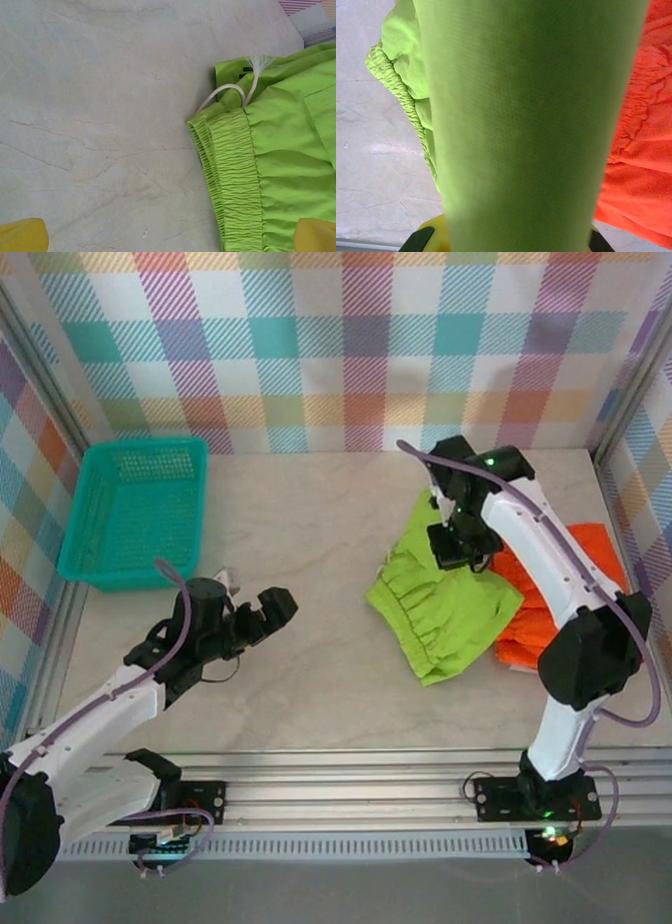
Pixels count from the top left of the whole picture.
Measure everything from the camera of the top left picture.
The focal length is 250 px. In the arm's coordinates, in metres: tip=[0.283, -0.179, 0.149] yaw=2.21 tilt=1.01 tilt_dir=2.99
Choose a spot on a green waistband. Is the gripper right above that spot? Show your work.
Green waistband: pixel (235, 181)
Where the gripper would land: (36, 209)
Error right in the picture ≈ 0.209 m
Error up in the picture ≈ 0.020 m
Picture right, in the arm's axes = (cos(yaw), sin(yaw)) = (cos(2.21), sin(2.21)) = (-0.597, 0.803)
Picture up, in the arm's axes = (-sin(yaw), cos(yaw)) = (-0.803, -0.597)
Move = error right × picture right + error up × picture up = 0.209 × (-0.597, 0.803) + 0.020 × (-0.803, -0.597) = (-0.141, 0.156) m
Target = tip + move = (0.283, -0.179) + (-0.141, 0.156) = (0.142, -0.023) m
Distance to move = √((-0.141)² + 0.156²) = 0.210 m
Lined up (within 0.02 m)? 0.210 ≥ 0.02, so no
